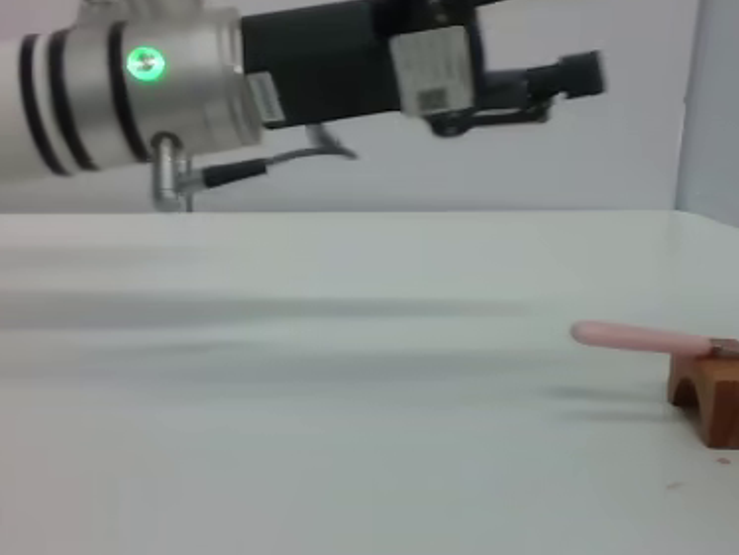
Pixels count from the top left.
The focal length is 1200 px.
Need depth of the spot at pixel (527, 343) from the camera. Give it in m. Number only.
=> 0.611
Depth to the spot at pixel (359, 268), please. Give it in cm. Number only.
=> 75.1
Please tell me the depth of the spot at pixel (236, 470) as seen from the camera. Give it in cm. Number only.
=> 43.6
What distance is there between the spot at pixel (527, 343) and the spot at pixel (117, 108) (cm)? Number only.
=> 23.3
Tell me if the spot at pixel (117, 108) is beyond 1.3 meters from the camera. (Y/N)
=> N
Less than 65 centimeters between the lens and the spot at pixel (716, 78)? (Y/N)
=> N
